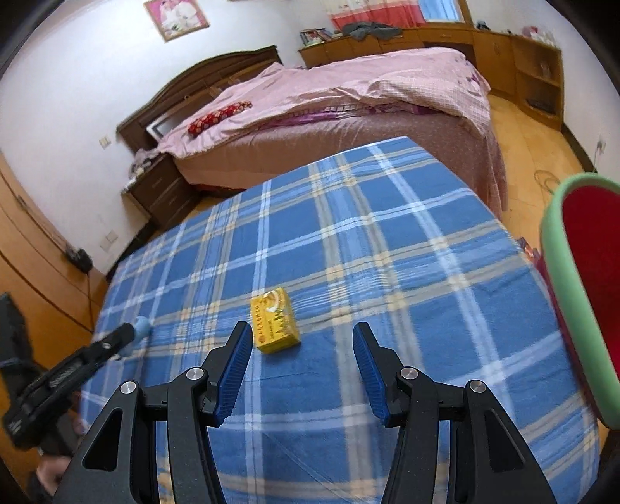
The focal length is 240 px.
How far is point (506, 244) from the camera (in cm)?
13.5
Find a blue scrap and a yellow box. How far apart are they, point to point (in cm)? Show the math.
Blue scrap: pixel (142, 328), depth ≈ 21.2 cm
Yellow box: pixel (275, 324), depth ≈ 15.5 cm
Gap in the image plane ≈ 16.2 cm
Depth gap = 21.2 − 15.5 = 5.7 cm
Distance = √(gap in the image plane² + depth gap²) = √(16.2² + 5.7²) = 17.2 cm
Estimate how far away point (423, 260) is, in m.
0.160
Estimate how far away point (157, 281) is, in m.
0.280
